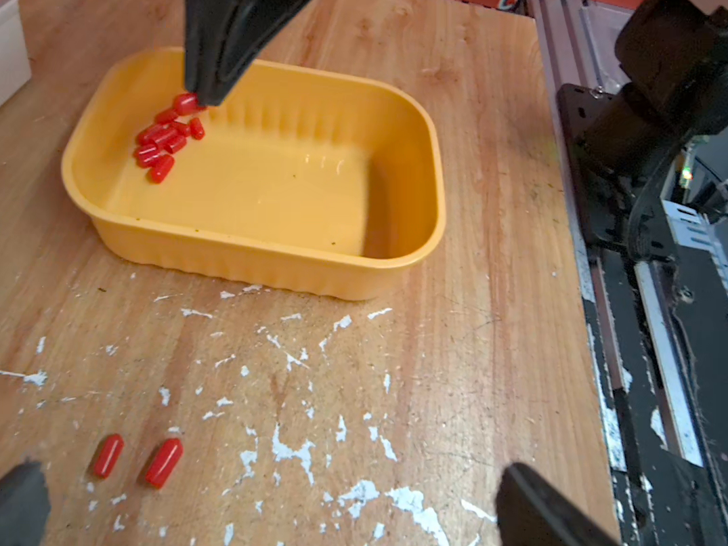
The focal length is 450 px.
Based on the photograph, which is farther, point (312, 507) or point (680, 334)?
point (680, 334)

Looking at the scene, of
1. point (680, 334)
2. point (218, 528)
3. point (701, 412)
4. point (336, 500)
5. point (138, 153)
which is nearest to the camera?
point (218, 528)

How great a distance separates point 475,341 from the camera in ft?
1.125

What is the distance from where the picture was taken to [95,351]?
0.260 meters

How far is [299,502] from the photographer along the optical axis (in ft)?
0.851

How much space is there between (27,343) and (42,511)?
0.699ft

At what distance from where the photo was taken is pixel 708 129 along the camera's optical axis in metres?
0.399

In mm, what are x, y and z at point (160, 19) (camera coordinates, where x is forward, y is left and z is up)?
(435, 217, 256)

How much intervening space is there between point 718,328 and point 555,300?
0.120 metres

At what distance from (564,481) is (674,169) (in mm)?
317

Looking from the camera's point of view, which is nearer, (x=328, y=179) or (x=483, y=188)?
(x=328, y=179)

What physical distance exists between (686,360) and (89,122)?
44.1 cm

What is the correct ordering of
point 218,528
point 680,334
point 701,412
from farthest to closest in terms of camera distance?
1. point 680,334
2. point 701,412
3. point 218,528

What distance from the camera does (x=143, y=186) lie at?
32.4cm

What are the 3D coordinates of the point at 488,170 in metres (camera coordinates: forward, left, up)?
(0.437, -0.107, 0.089)

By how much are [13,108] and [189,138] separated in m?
0.156

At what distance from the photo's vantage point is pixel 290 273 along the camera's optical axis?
289 millimetres

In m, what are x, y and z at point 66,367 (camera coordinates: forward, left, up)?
(0.251, 0.180, -0.054)

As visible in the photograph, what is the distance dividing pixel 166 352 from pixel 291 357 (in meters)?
0.080

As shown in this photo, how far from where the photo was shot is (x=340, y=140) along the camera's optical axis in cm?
38.4

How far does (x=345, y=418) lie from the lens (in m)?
0.289

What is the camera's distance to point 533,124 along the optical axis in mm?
489
